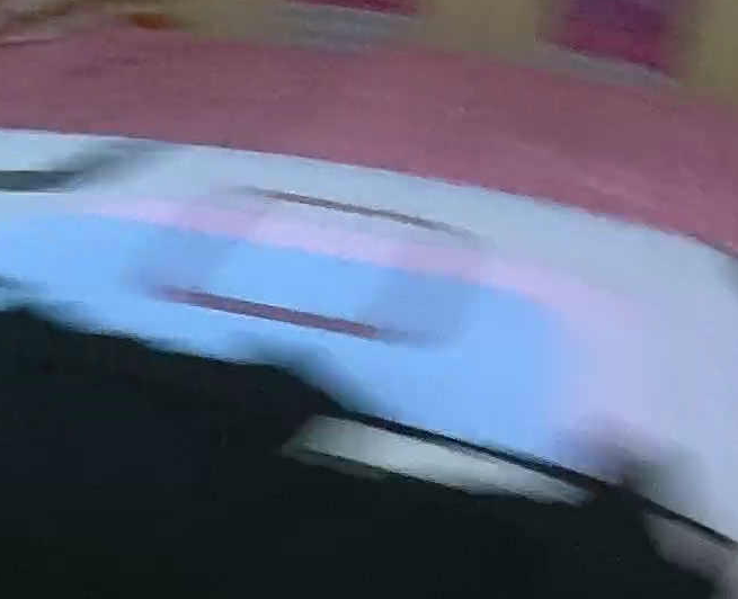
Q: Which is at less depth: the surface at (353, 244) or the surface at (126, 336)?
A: The surface at (126, 336)
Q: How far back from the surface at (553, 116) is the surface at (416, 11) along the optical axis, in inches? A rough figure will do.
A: ~34 inches
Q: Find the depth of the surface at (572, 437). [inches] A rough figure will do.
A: ~11 inches
